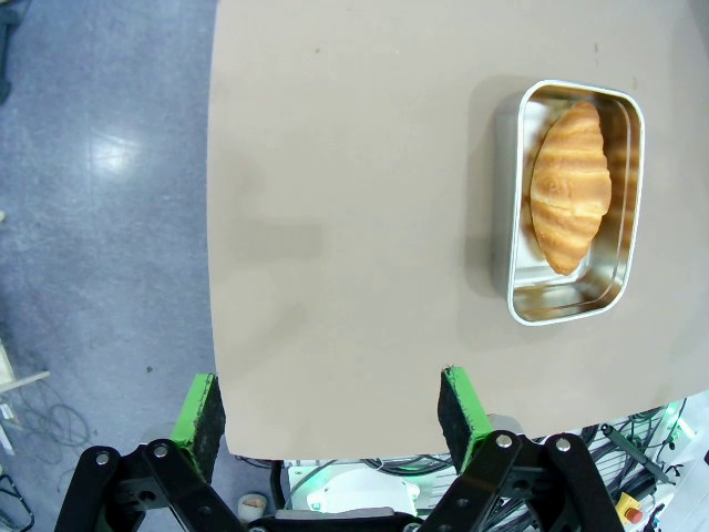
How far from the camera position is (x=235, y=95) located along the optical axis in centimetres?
27.0

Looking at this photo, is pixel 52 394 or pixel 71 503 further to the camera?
pixel 52 394

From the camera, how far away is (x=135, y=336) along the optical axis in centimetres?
126.8

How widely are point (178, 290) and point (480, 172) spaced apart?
1130mm

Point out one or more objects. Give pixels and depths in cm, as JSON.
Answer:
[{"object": "open tin", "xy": [515, 300], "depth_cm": 33.1}, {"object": "table", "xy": [355, 167], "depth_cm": 29.8}]

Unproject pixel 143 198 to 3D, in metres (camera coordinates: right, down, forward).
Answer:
(-0.620, -0.232, 1.112)

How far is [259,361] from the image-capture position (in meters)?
0.35

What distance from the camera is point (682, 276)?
0.37 m

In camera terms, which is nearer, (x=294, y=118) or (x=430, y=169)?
(x=294, y=118)

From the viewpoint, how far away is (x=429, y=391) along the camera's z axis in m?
0.38

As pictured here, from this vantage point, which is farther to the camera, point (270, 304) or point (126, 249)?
point (126, 249)

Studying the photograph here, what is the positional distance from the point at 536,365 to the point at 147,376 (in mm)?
1355

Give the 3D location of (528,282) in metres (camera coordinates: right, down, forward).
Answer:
(0.169, 0.007, 0.346)

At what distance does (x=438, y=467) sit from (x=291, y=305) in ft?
1.49

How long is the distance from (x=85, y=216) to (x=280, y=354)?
1.12m

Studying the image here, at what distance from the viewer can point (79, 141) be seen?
102.2cm

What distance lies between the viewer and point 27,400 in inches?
52.70

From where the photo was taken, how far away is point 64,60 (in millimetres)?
919
